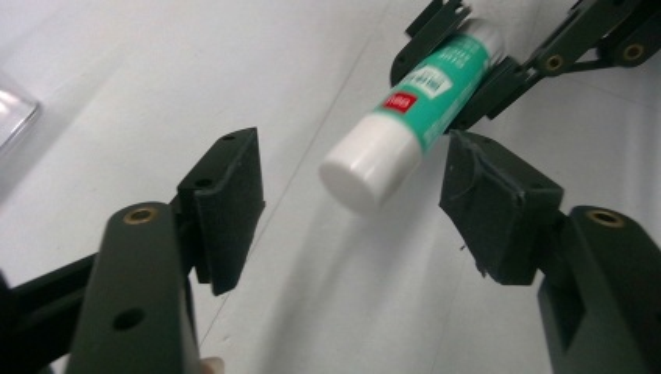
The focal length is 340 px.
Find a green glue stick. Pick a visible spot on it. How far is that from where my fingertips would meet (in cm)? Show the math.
Where the fingertips would meet: pixel (345, 172), depth ≈ 10.8 cm
Green glue stick: pixel (373, 159), depth ≈ 10.7 cm
Forward = object depth - fingertip depth = 10.7 - 10.8 = -0.1 cm
Right of the fingertips ≈ 0.9 cm
Down from the fingertips ≈ -0.4 cm
Total distance = √(forward² + right² + down²) = √((-0.1)² + 0.9² + (-0.4)²) = 1.0 cm
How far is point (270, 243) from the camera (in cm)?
15.9
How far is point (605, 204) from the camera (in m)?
0.173
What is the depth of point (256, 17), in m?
0.212
